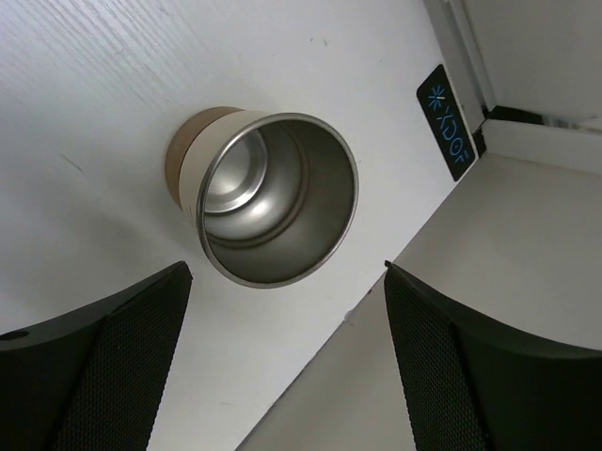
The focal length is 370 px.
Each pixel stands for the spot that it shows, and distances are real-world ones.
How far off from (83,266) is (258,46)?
15.7cm

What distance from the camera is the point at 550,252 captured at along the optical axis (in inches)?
12.36

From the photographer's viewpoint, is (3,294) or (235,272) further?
(3,294)

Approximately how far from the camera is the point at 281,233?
0.207 metres

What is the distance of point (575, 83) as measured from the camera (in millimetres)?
284

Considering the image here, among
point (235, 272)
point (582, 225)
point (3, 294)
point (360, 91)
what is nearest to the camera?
point (235, 272)

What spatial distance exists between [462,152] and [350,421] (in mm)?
271

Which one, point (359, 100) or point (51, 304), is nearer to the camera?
point (51, 304)

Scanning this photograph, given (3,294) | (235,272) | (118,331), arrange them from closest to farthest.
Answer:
(118,331)
(235,272)
(3,294)

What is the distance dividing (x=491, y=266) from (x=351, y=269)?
134 millimetres

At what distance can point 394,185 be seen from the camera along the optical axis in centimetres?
31.0

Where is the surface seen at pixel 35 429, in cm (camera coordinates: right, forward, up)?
(-4.9, 6.6, -3.6)

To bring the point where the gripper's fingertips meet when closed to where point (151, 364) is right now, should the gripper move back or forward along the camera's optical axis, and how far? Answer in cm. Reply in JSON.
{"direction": "back", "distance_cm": 3.7}

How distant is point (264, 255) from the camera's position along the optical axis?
0.189m

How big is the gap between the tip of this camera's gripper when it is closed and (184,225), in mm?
101

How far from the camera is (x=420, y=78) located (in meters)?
0.283

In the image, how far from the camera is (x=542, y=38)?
275mm

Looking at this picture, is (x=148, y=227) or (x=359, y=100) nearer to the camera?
(x=148, y=227)

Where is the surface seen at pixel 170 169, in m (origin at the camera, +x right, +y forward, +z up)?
(-0.068, 0.192, 0.032)

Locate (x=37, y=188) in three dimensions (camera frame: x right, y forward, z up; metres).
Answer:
(-0.128, 0.177, 0.021)

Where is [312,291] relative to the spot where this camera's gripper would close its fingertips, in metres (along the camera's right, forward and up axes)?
(0.016, 0.155, -0.034)

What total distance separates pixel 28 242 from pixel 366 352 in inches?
11.69

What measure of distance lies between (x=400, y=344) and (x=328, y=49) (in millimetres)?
190

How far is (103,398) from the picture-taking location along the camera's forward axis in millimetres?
85

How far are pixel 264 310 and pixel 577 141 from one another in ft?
0.985

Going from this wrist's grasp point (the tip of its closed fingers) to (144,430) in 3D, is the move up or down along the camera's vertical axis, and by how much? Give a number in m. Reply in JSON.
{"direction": "down", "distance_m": 0.043}

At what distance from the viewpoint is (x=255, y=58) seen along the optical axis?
21.0 centimetres
